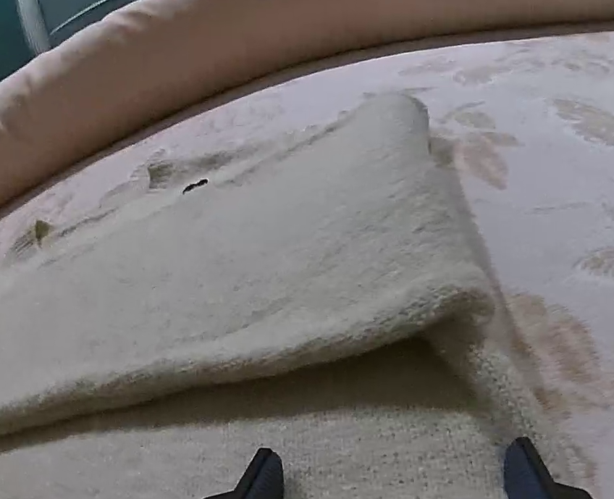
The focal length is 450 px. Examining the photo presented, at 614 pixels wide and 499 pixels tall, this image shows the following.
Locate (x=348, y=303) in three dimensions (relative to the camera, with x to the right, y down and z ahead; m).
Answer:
(0.014, 0.018, 0.151)

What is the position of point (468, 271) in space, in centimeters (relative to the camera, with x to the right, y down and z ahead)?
(5.1, 0.6, 13.5)

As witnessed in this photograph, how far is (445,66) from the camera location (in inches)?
16.55

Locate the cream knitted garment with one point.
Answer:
(219, 286)

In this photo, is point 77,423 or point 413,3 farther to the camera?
point 413,3

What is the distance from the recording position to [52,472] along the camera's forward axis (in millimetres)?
154

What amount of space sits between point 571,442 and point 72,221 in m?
0.425

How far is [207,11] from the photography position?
0.540m

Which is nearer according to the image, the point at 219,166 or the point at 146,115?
the point at 219,166

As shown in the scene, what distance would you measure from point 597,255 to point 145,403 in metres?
0.194

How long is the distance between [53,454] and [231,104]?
445 mm

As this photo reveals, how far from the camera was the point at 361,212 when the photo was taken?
0.187m

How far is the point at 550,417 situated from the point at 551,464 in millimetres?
21

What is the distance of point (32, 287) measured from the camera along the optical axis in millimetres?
305

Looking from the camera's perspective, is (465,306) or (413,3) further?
(413,3)

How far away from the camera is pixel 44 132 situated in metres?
0.590

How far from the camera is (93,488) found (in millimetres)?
140

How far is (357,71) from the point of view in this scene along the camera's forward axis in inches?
18.90
